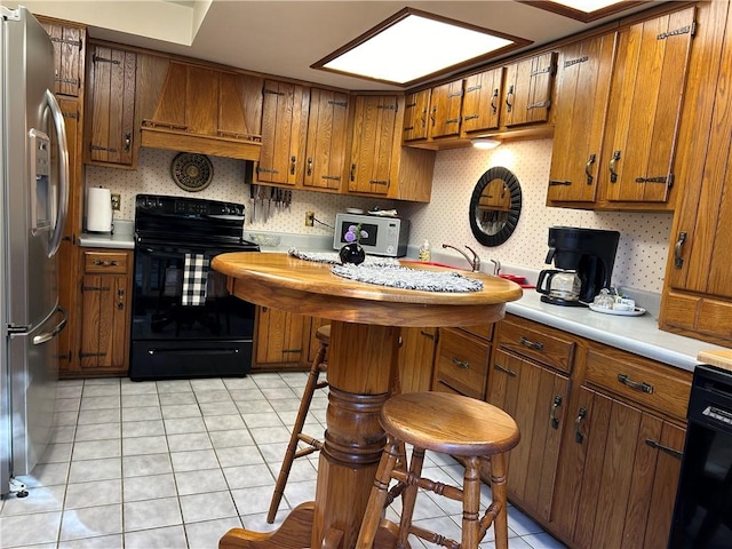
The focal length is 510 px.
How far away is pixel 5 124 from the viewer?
1.88m

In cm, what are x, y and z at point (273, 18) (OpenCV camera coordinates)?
(-48, -134, 270)

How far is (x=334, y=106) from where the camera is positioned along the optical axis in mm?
4105

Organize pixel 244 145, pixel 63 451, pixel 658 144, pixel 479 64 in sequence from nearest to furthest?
pixel 658 144 → pixel 63 451 → pixel 479 64 → pixel 244 145

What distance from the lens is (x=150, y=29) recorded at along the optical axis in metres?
3.27

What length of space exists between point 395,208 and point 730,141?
3077mm

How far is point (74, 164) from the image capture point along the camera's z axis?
3150 mm

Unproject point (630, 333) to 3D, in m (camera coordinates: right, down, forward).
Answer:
(0.99, 0.22, 1.91)

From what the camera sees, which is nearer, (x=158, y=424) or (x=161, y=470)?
(x=161, y=470)

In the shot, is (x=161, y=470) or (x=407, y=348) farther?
(x=407, y=348)

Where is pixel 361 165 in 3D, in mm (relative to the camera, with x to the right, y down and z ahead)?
(-32, -877, 4125)

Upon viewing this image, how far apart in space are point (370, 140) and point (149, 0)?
1761mm

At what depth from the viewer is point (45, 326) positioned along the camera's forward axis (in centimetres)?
229

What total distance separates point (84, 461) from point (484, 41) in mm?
2921

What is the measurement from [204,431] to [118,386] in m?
0.93

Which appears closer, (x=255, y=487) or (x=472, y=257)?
(x=255, y=487)

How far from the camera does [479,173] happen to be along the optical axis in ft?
11.9

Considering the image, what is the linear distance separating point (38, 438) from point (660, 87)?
3.02m

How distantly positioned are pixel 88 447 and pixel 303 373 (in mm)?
1751

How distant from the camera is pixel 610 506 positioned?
72.4 inches

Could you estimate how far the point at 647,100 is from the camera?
2.14 meters

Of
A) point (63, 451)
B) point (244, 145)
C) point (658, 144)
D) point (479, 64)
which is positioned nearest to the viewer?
point (658, 144)

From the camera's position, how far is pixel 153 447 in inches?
102
